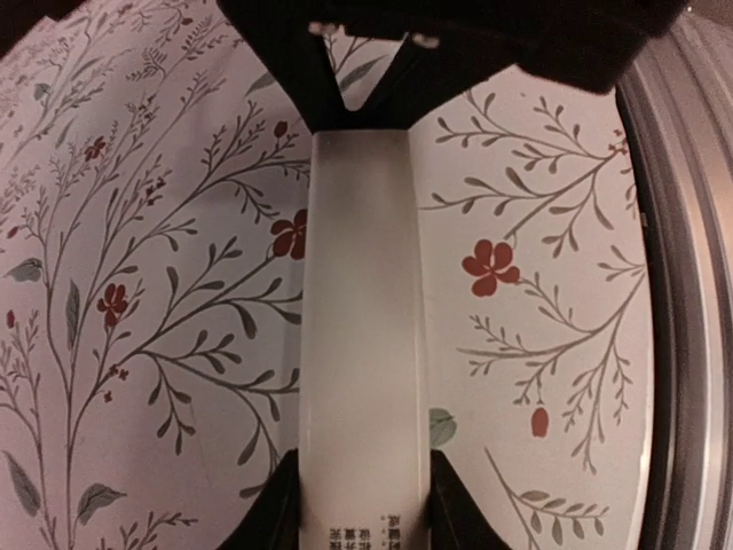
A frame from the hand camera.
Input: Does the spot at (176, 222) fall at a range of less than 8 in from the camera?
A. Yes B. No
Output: A. Yes
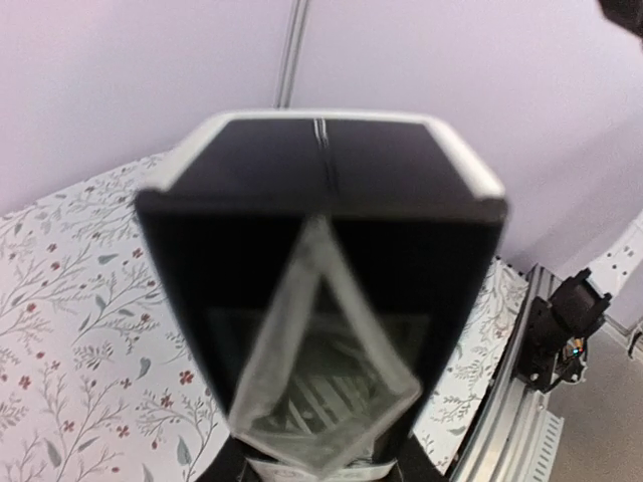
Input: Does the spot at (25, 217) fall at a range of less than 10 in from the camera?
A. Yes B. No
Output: B. No
